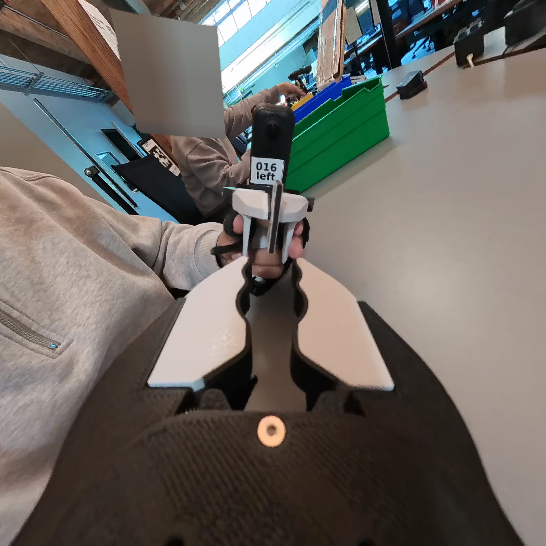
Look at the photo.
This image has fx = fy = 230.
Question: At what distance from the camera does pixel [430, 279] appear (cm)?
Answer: Somewhere near 18.9 centimeters.

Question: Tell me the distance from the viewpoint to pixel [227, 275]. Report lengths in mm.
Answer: 109 millimeters, roughly.

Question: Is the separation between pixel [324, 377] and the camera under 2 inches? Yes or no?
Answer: No.

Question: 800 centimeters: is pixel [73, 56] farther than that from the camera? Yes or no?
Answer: No.

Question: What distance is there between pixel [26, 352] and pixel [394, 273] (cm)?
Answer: Roughly 32.8 centimeters.

